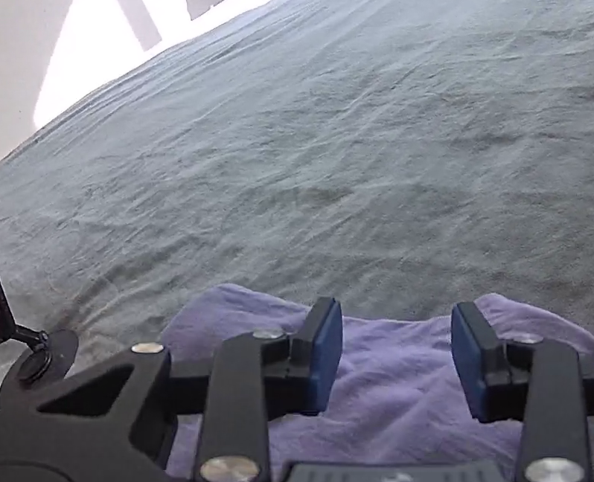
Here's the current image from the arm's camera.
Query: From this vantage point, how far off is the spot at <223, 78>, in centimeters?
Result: Maybe 75.7 centimeters.
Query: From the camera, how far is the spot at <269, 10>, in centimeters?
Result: Roughly 101.2 centimeters.
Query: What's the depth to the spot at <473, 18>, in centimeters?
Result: Looks like 52.6 centimeters.
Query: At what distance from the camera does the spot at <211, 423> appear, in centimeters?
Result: It's about 7.3 centimeters away.
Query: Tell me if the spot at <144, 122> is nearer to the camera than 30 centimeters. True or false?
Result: false
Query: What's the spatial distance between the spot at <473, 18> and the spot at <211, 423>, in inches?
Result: 21.9 inches
